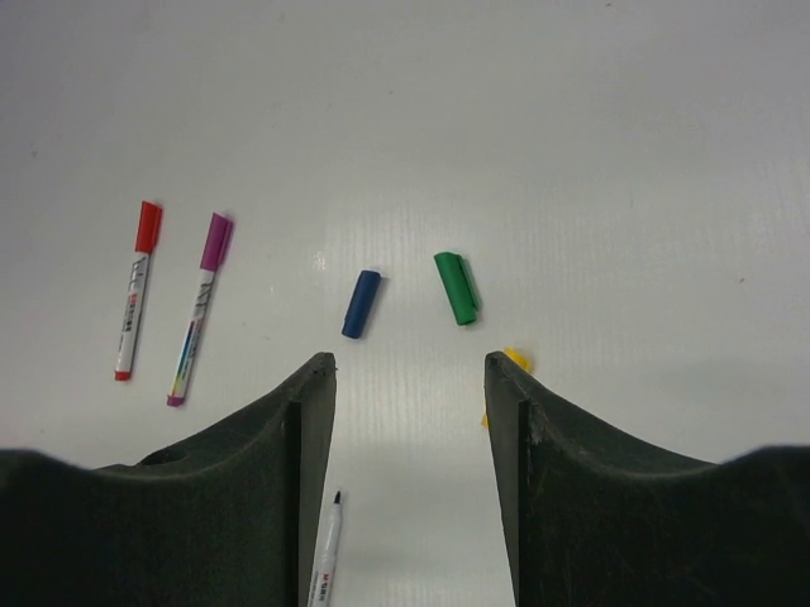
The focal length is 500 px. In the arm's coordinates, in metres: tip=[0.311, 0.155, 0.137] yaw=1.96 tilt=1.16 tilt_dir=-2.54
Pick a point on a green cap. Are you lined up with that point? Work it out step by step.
Green cap: at (453, 271)
Where the gripper would land if lowered vertically: (516, 385)
Error right in the picture ≈ -0.028 m
Error up in the picture ≈ 0.062 m
Picture right, in the arm's axes = (cos(yaw), sin(yaw)) = (cos(1.96), sin(1.96)) = (-0.379, 0.925)
Picture up, in the arm's axes = (-sin(yaw), cos(yaw)) = (-0.925, -0.379)
Move = error right × picture right + error up × picture up = -0.028 × (-0.379, 0.925) + 0.062 × (-0.925, -0.379) = (-0.047, -0.049) m
Goal = tip + move = (0.311, 0.155) + (-0.047, -0.049) = (0.264, 0.106) m
Distance to move = √((-0.047)² + (-0.049)²) = 0.068 m
Lined up (within 0.02 m)? 0.068 ≥ 0.02, so no
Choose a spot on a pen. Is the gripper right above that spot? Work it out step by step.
Pen: at (220, 228)
Where the gripper would land if lowered vertically: (516, 385)
Error right in the picture ≈ -0.204 m
Error up in the picture ≈ 0.117 m
Picture right, in the arm's axes = (cos(yaw), sin(yaw)) = (cos(1.96), sin(1.96)) = (-0.379, 0.925)
Picture up, in the arm's axes = (-sin(yaw), cos(yaw)) = (-0.925, -0.379)
Move = error right × picture right + error up × picture up = -0.204 × (-0.379, 0.925) + 0.117 × (-0.925, -0.379) = (-0.031, -0.233) m
Goal = tip + move = (0.311, 0.155) + (-0.031, -0.233) = (0.280, -0.078) m
Distance to move = √((-0.031)² + (-0.233)²) = 0.235 m
Lined up (within 0.02 m)? 0.235 ≥ 0.02, so no
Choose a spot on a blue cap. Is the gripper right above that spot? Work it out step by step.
Blue cap: at (370, 278)
Where the gripper would land if lowered vertically: (516, 385)
Error right in the picture ≈ -0.082 m
Error up in the picture ≈ 0.065 m
Picture right, in the arm's axes = (cos(yaw), sin(yaw)) = (cos(1.96), sin(1.96)) = (-0.379, 0.925)
Picture up, in the arm's axes = (-sin(yaw), cos(yaw)) = (-0.925, -0.379)
Move = error right × picture right + error up × picture up = -0.082 × (-0.379, 0.925) + 0.065 × (-0.925, -0.379) = (-0.029, -0.100) m
Goal = tip + move = (0.311, 0.155) + (-0.029, -0.100) = (0.282, 0.055) m
Distance to move = √((-0.029)² + (-0.100)²) = 0.104 m
Lined up (within 0.02 m)? 0.104 ≥ 0.02, so no
